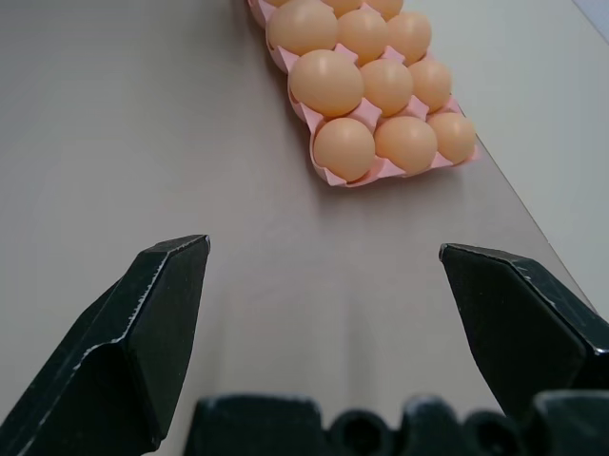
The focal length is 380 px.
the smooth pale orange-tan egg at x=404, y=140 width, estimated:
4 cm.
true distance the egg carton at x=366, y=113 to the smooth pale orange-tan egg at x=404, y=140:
3 cm.
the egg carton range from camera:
25 cm.
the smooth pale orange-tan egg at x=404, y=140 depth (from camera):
24 cm.
